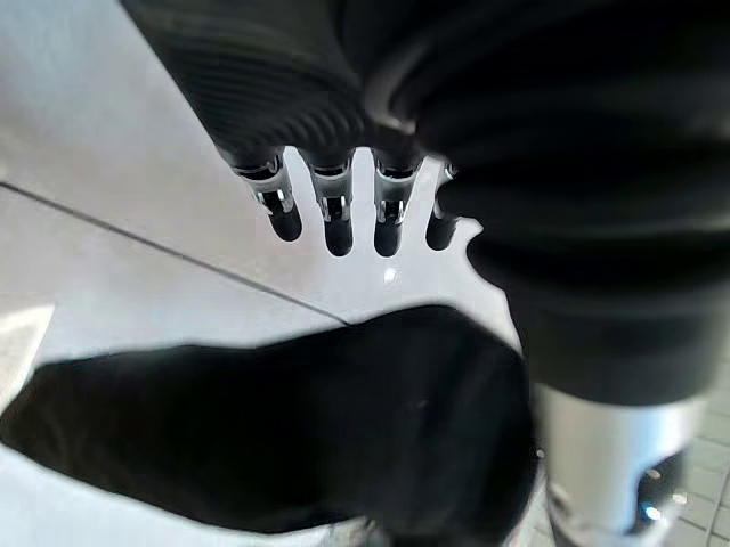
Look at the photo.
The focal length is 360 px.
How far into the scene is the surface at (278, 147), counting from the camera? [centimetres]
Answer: 11.2 cm.
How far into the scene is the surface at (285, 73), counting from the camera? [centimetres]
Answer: 7.2 cm.
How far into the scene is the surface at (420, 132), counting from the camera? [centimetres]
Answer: 7.4 cm.
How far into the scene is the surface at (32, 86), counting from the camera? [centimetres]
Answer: 46.9 cm.
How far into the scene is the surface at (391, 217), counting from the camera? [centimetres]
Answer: 17.2 cm.
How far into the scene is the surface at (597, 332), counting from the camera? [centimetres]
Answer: 6.2 cm.
